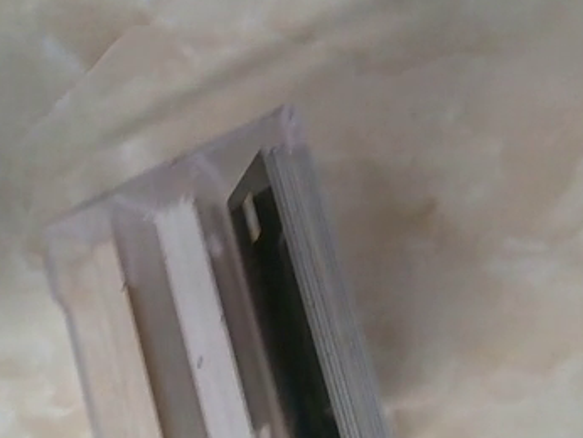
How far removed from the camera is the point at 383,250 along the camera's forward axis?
213 mm

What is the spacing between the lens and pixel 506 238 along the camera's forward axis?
198 millimetres

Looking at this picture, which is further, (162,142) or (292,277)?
(162,142)

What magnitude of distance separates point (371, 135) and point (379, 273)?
45mm

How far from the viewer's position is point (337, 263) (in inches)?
5.63

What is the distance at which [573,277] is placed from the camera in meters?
0.19

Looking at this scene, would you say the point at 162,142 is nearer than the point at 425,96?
No

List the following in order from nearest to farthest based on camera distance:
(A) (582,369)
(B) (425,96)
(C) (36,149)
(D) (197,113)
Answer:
(A) (582,369) → (B) (425,96) → (D) (197,113) → (C) (36,149)

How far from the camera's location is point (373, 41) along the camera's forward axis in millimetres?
217

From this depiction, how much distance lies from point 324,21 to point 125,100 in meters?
0.08

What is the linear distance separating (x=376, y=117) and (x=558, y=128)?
57 millimetres

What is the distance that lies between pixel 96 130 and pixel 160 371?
113 mm

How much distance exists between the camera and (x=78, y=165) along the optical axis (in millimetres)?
264

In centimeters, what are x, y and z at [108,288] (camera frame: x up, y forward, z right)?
(-2.0, 19.0, -5.1)

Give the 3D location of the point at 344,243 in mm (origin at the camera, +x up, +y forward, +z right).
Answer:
(-8, 219, 18)

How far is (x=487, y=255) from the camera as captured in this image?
0.20 meters

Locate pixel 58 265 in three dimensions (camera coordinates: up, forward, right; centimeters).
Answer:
(-1.6, 23.7, -8.1)

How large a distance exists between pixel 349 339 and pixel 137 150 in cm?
14.2

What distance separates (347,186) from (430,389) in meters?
0.07

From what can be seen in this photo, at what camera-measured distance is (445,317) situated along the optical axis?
204 mm

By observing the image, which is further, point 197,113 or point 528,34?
point 197,113

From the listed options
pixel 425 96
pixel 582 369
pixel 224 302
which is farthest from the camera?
pixel 425 96

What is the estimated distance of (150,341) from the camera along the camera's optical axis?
7.39 inches
